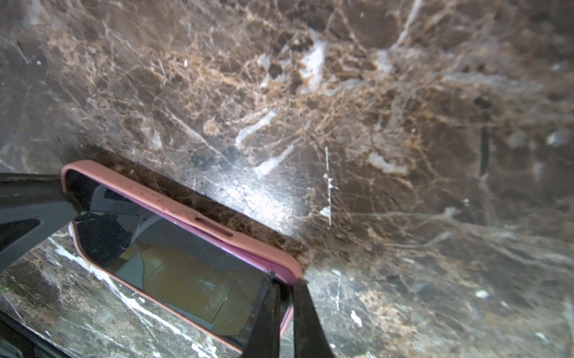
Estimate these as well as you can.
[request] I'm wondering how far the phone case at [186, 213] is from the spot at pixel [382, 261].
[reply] About 0.10 m.
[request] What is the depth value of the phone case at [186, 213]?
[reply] About 0.11 m.
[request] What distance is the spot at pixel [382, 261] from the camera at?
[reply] About 0.09 m.
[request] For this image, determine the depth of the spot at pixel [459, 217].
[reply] About 0.08 m.
